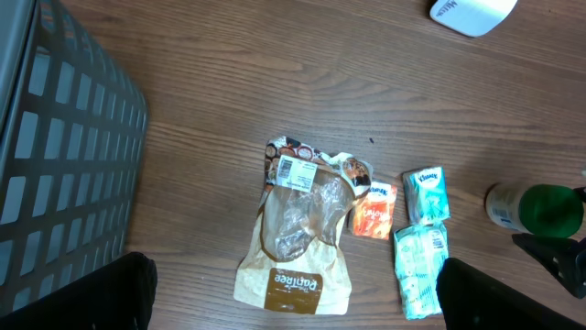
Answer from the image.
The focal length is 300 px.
Which way the green lid moves to reach the tan bag at (291, 275), left or right in the image: left.
If the robot picked up the green lid, it would carry it to the white printed label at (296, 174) by moving it to the left in the frame.
For the tan bag at (291, 275) versus the green lid in the camera frame, the vertical direction is down.
Toward the white printed label, the tan bag at (291, 275) must move in the image in this vertical direction: up.
